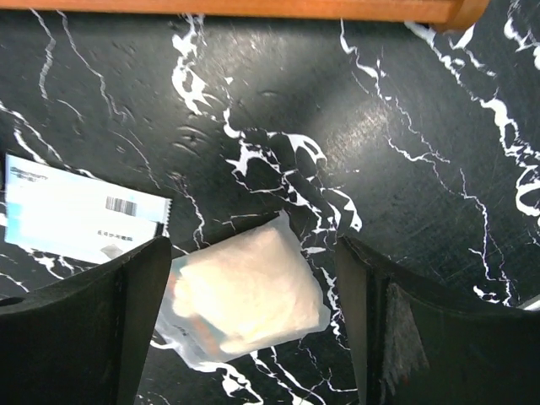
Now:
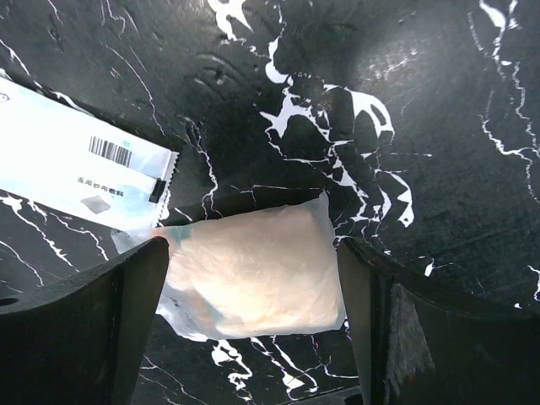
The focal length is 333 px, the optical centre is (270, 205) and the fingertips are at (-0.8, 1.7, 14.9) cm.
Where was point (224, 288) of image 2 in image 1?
[220, 305]
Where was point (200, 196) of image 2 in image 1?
[191, 232]
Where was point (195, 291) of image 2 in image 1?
[197, 314]
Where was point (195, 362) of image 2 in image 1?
[209, 396]
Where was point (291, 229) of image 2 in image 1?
[263, 243]
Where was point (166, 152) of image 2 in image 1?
[162, 200]
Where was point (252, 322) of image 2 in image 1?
[249, 334]
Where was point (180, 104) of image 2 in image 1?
[169, 163]
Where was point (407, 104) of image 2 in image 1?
[329, 136]
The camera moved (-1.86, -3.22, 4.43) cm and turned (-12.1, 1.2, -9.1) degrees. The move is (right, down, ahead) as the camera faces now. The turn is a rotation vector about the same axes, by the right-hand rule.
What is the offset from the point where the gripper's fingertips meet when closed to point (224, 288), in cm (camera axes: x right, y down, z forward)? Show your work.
Match in image 1: (220, 305)
Lens distortion: small
With the camera's turn undone = (220, 305) rotated by (12.1, -1.2, 9.1) degrees = (206, 223)
Disparity in y = 223 - 288 = -65 px
Pixels from centre = 223 - 205 = 18 px
Depth = (focal length * move down - pixels from centre * move ahead) / disparity = (333 * (-3.22) - 18 * 4.43) / (-65) = (-1072.26 - 79.74) / (-65) = -1152 / (-65) = 17.7 cm
Right of the camera = (x - centre x) * depth / focal length = (224 - 270) * 17.7 / 333 = -2.4 cm
Down from the camera = (y - centre y) * depth / focal length = (288 - 205) * 17.7 / 333 = 4.4 cm
From the fingertips = (right, down, depth) - fingertips = (-2.4, 4.4, 17.7) - (-0.8, 1.7, 14.9) = (-1.6, 2.7, 2.8) cm
Would the fingertips close on that exact spot? no
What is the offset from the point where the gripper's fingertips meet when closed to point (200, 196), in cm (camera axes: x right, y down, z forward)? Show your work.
Match in image 1: (191, 232)
Lens distortion: small
With the camera's turn undone = (191, 232) rotated by (12.1, -1.2, 9.1) degrees = (185, 148)
Disparity in y = 148 - 196 = -48 px
Pixels from centre = 148 - 205 = -57 px
Depth = (focal length * move down - pixels from centre * move ahead) / disparity = (333 * (-3.22) - (-57) * 4.43) / (-48) = (-1072.26 - (-252.51)) / (-48) = -819.75 / (-48) = 17.1 cm
Right of the camera = (x - centre x) * depth / focal length = (200 - 270) * 17.1 / 333 = -3.6 cm
Down from the camera = (y - centre y) * depth / focal length = (196 - 205) * 17.1 / 333 = -0.5 cm
From the fingertips = (right, down, depth) - fingertips = (-3.6, -0.5, 17.1) - (-0.8, 1.7, 14.9) = (-2.8, -2.2, 2.2) cm
Would the fingertips close on that exact spot? no
